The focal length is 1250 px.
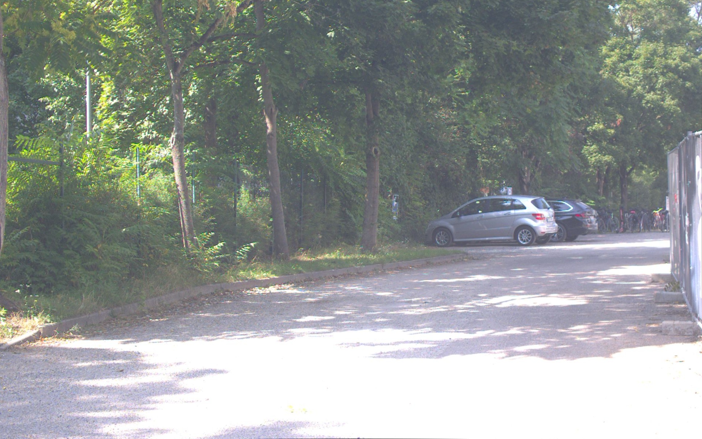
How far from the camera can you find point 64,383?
1028cm

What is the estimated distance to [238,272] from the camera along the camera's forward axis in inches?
777

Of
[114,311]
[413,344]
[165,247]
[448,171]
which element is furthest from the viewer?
[448,171]

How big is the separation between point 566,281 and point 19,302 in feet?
32.6

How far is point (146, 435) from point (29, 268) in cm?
743

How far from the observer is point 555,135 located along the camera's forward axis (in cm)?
4535

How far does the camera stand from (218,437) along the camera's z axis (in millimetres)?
8105

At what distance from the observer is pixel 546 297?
57.5ft

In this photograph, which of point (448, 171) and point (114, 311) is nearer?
point (114, 311)

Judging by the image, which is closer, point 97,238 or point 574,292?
point 97,238

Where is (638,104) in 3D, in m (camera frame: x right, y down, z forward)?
(13.78, -5.49, 60.14)

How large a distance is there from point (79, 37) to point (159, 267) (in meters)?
4.32

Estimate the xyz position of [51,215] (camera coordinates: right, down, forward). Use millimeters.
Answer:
(-3680, -48, 15382)

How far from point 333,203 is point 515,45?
30.0ft

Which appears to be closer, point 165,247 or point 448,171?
point 165,247

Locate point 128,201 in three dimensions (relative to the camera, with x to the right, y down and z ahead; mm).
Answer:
(-3249, -263, 18292)

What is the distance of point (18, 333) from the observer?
12547 mm

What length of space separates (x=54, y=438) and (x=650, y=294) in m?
11.2

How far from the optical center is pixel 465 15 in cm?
2354

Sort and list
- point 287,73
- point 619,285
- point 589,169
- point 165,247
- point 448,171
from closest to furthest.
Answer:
point 165,247
point 619,285
point 287,73
point 448,171
point 589,169

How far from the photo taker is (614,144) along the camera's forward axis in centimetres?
5904

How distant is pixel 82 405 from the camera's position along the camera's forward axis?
30.6 feet

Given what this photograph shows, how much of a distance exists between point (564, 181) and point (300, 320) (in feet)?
143
